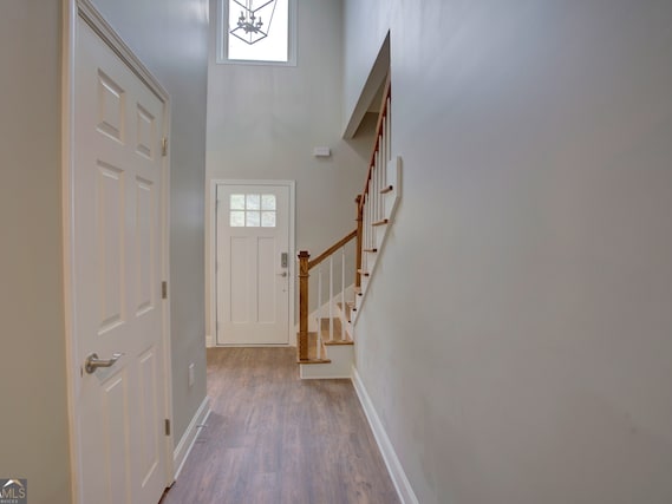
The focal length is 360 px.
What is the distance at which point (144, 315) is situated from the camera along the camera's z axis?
1588mm

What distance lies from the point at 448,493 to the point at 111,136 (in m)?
1.79

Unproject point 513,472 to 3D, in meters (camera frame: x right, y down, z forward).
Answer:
(0.47, 0.58, 0.96)

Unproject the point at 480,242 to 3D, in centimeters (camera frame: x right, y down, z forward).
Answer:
(45, -3, 113)

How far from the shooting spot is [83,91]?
3.62 ft

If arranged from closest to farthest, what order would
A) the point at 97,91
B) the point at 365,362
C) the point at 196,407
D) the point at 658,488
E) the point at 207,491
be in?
the point at 658,488 → the point at 97,91 → the point at 207,491 → the point at 196,407 → the point at 365,362

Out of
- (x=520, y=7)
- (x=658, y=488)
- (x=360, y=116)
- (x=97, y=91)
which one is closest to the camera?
(x=658, y=488)

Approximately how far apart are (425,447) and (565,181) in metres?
1.27

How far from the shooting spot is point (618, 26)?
25.4 inches

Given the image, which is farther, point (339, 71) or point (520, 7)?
point (339, 71)

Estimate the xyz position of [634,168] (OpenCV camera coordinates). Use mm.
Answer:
(503, -141, 618)

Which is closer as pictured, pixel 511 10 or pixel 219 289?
pixel 511 10

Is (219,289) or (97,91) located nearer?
(97,91)

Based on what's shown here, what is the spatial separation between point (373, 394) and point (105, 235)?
2001 mm

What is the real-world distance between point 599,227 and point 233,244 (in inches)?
159

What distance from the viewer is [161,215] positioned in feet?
5.84

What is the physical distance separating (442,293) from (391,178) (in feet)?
2.88

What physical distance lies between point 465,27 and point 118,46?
124 centimetres

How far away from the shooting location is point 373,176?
281cm

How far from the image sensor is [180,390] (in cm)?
207

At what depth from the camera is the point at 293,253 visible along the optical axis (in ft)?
14.4

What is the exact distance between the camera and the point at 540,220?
0.86 meters

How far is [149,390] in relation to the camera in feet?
5.41
